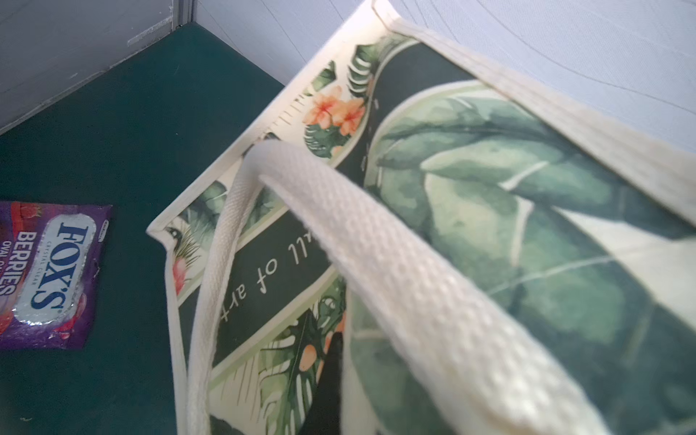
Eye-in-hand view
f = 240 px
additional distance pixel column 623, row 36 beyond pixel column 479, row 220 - 33cm
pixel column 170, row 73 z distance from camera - 42cm
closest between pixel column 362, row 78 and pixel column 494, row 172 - Pixel column 494, row 172
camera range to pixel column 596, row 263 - 5cm
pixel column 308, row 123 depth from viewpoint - 15cm
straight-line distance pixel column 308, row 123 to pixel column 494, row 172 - 11cm
